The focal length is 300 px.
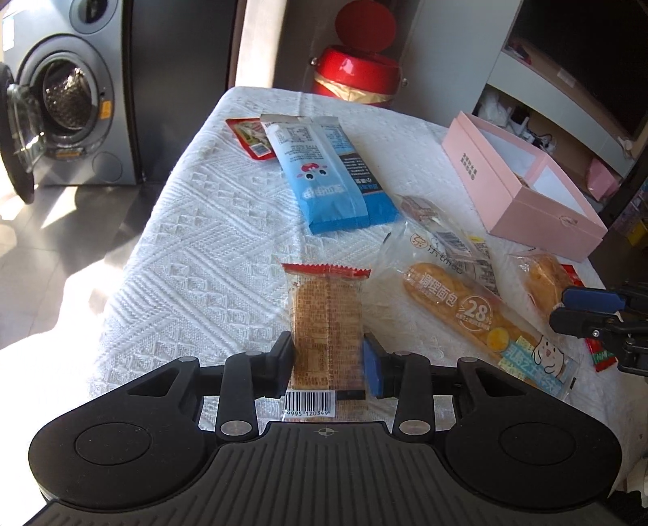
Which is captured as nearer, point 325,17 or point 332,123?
point 332,123

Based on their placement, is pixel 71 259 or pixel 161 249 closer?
pixel 161 249

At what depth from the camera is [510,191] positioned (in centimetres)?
26.3

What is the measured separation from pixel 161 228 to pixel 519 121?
217.2 cm

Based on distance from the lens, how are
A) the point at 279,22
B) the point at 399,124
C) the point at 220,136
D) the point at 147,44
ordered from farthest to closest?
the point at 147,44, the point at 279,22, the point at 399,124, the point at 220,136

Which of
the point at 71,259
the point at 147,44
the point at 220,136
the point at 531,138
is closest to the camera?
the point at 220,136

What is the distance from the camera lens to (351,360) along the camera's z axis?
133 mm

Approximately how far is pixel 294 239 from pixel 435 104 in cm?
136.9

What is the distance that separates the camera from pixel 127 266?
18.1 cm

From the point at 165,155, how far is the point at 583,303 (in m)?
1.12

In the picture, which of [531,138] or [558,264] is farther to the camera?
[531,138]

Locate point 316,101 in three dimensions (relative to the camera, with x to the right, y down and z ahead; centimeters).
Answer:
(-1.4, -25.5, 42.0)

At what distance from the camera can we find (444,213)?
293 mm

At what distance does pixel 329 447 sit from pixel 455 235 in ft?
0.78

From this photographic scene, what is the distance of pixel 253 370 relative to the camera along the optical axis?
9.3 centimetres

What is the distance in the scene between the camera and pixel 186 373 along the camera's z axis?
80mm

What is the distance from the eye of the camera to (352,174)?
0.866 ft

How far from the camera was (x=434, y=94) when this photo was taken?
1.19m

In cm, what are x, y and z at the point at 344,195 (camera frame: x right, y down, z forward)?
(1.6, -5.9, 24.6)

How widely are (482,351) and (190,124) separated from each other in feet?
3.13

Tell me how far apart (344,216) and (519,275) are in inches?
7.53

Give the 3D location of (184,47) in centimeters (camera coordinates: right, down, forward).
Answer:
(-38.3, -60.0, 60.3)

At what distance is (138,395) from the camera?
6.3cm
